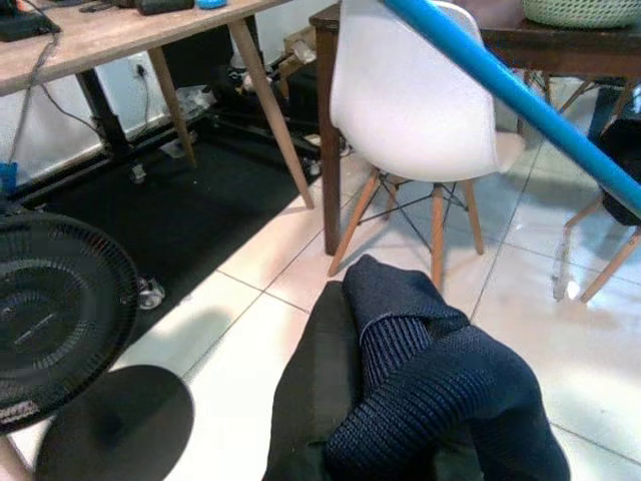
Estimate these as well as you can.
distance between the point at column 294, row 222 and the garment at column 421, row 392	4.7ft
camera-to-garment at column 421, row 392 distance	0.2ft
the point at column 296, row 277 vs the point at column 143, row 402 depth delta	1.0ft
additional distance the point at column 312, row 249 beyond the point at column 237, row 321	0.7ft
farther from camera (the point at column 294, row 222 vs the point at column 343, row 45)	the point at column 294, row 222
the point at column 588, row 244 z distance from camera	4.4ft
